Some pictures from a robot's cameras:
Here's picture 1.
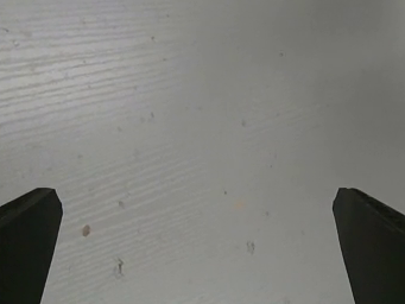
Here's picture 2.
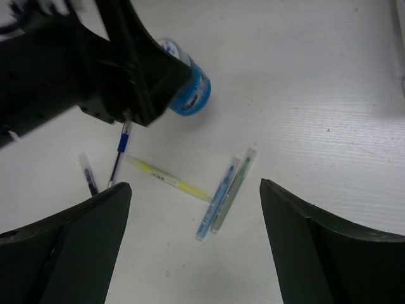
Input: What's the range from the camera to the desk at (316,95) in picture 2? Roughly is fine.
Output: 30cm
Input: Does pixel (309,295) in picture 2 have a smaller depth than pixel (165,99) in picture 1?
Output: yes
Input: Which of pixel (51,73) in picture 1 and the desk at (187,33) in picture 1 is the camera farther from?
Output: the desk at (187,33) in picture 1
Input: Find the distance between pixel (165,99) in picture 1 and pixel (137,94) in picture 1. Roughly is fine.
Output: 2cm
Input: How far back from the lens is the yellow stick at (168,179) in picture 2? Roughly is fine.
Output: 36cm
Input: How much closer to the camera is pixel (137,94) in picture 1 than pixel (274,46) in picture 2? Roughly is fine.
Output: 5cm
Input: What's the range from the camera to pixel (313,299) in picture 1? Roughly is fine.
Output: 32cm
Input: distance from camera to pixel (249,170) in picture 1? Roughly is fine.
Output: 31cm
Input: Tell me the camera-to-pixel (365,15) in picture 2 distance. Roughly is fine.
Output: 29cm
